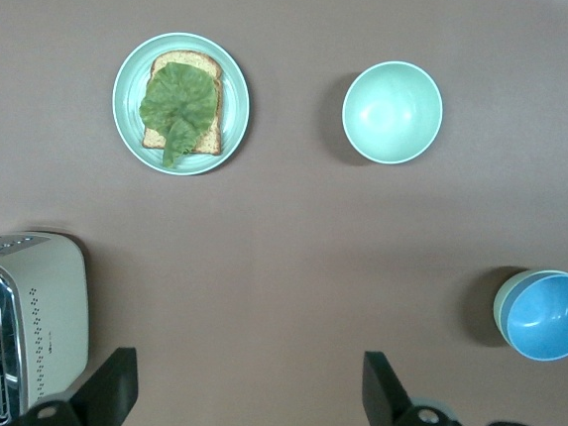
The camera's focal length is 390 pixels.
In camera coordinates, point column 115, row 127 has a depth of 584 mm.
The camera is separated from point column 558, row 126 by 581 mm.
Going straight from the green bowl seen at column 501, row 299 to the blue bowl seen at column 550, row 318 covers 95 mm.
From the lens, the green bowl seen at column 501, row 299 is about 576 mm away.
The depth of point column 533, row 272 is 572 mm.
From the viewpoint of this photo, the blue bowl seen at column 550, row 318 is 594 mm away.
